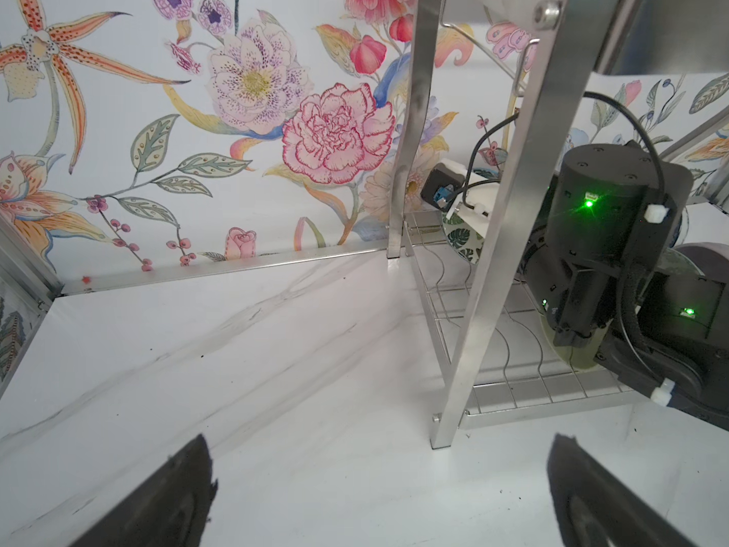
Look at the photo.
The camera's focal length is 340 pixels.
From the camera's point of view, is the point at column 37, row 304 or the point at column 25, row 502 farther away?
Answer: The point at column 37, row 304 sits farther back.
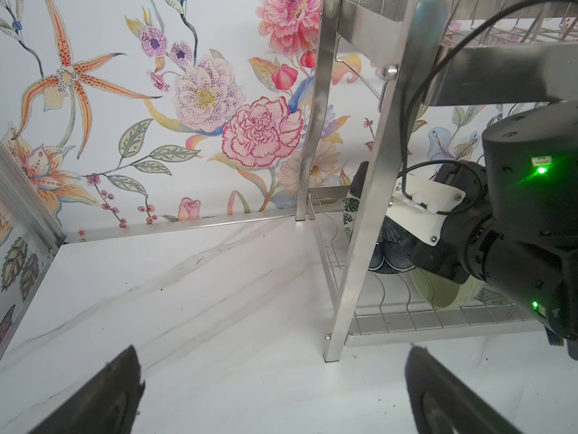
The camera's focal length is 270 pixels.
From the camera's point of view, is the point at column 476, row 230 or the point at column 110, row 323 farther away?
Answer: The point at column 110, row 323 sits farther back.
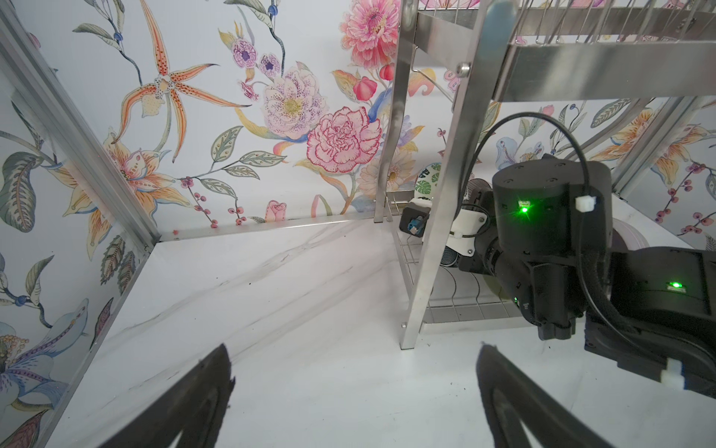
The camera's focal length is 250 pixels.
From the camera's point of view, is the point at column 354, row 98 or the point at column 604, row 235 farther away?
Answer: The point at column 354, row 98 sits farther back.
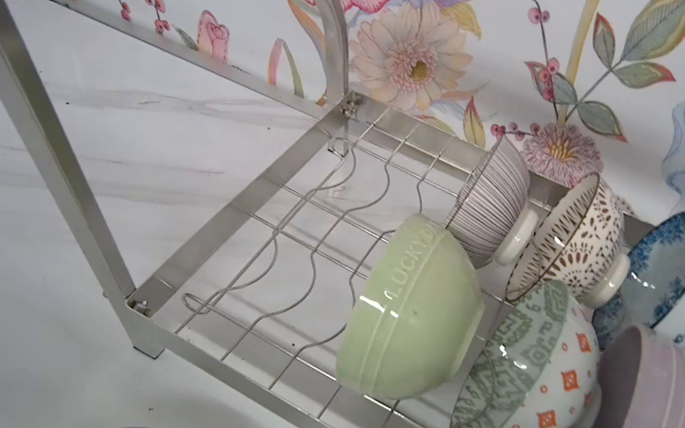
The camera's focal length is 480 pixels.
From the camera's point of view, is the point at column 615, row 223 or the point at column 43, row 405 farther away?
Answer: The point at column 43, row 405 sits farther back.
